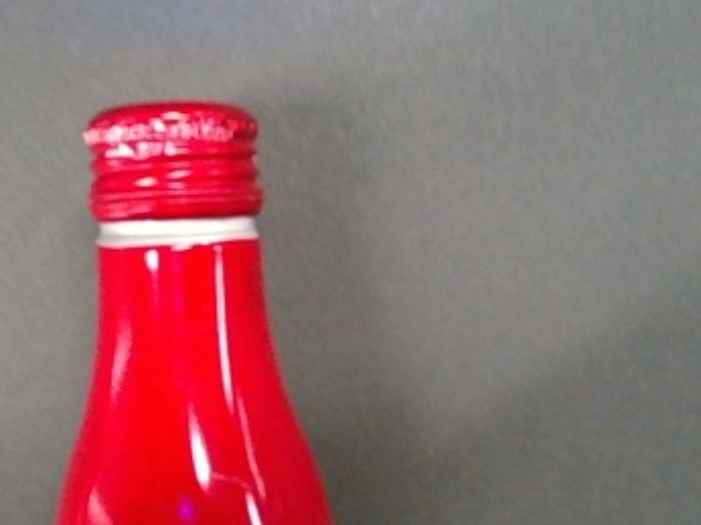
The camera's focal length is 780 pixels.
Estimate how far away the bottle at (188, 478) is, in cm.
12.4
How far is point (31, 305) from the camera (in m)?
0.16
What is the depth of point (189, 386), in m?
0.12
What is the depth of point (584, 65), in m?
0.15
